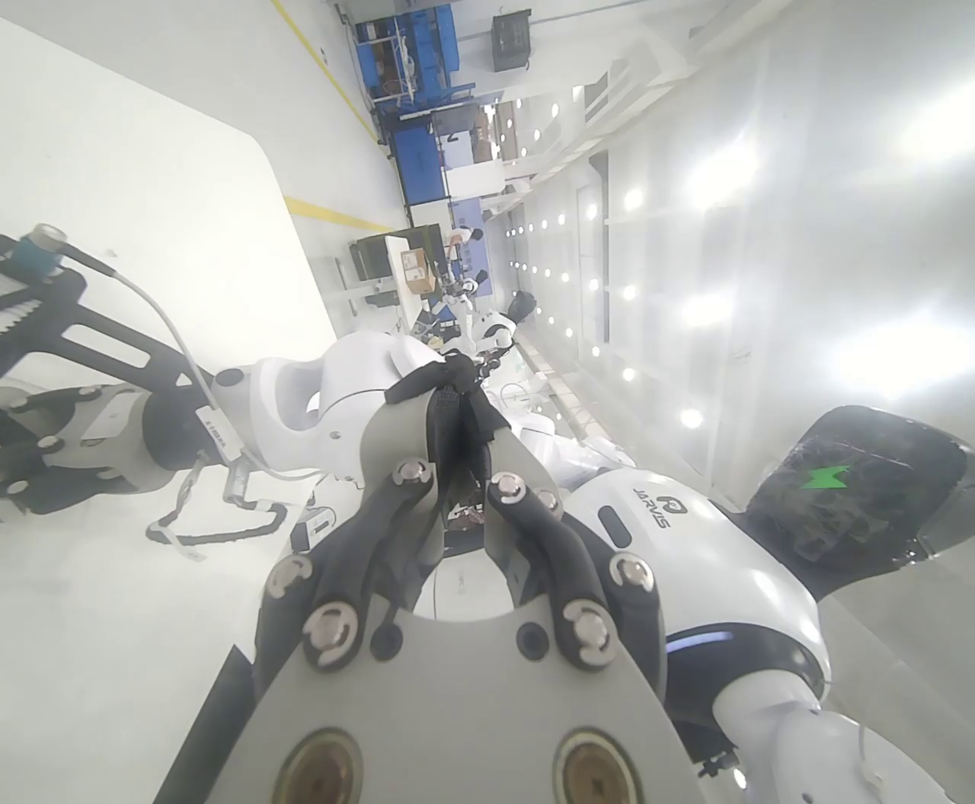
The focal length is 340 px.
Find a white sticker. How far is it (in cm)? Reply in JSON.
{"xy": [225, 436], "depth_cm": 19.7}
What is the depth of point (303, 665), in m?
0.057
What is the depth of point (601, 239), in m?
6.023
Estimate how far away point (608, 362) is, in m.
6.335
